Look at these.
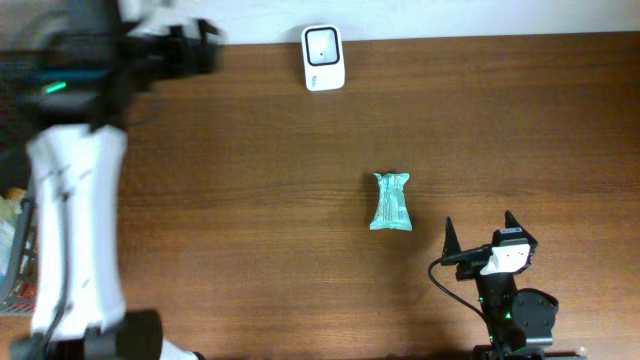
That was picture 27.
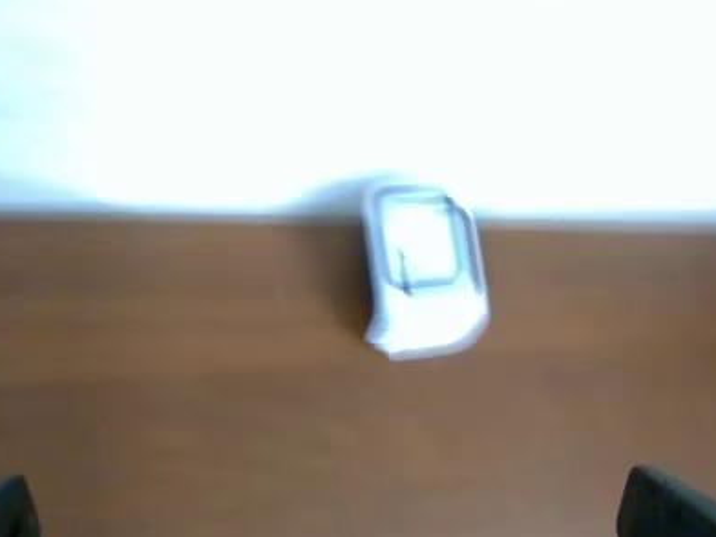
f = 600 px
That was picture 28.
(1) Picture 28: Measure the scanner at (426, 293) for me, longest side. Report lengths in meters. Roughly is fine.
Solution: 0.15m
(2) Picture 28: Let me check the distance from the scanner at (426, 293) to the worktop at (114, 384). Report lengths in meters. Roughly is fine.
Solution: 0.26m
